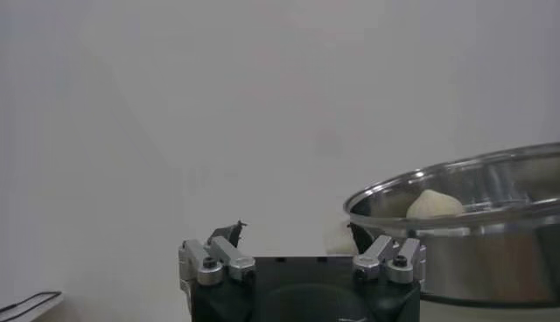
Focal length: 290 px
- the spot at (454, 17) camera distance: 62.7 cm
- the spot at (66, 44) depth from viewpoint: 59.7 cm
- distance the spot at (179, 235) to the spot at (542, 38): 91.6 cm
